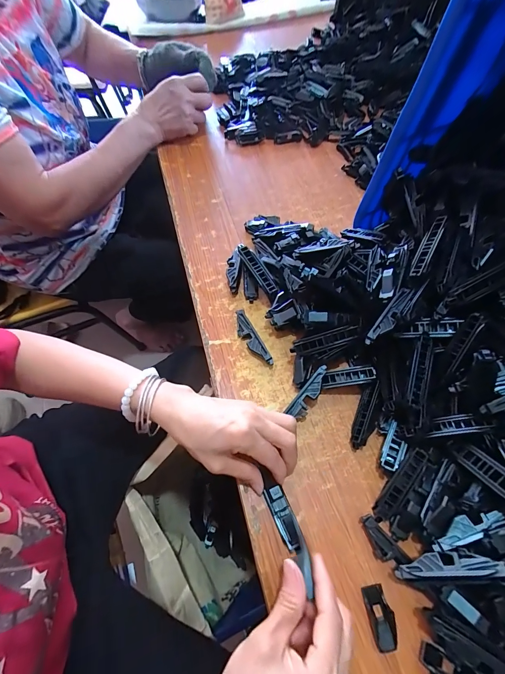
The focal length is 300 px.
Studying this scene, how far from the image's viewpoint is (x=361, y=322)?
0.347 meters

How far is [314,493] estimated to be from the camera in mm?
301

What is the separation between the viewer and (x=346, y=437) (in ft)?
1.077

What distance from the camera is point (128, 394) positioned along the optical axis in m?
0.287

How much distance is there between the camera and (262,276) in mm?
386

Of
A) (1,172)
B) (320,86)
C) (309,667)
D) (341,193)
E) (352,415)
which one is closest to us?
(309,667)

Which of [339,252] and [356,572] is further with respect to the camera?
[339,252]

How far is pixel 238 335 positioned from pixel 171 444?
227 mm

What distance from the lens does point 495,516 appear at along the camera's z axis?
9.91 inches

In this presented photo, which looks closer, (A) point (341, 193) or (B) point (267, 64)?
(A) point (341, 193)

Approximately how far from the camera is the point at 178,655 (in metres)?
0.359

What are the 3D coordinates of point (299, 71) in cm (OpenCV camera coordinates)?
(9.7, -55.1, 62.1)

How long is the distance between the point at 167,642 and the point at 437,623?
0.321m

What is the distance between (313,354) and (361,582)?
215mm

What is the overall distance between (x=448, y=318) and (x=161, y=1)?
1.106m

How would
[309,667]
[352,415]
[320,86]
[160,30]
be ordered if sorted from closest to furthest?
[309,667] → [352,415] → [320,86] → [160,30]

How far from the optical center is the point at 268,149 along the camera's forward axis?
57.1cm

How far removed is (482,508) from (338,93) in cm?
74.0

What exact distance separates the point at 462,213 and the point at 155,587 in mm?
617

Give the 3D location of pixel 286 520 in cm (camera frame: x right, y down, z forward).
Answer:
(3.2, 17.1, 27.8)

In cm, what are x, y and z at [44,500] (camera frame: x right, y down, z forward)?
(-22.3, 17.6, 32.1)

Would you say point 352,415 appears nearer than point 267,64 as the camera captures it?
Yes

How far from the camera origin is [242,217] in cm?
47.4
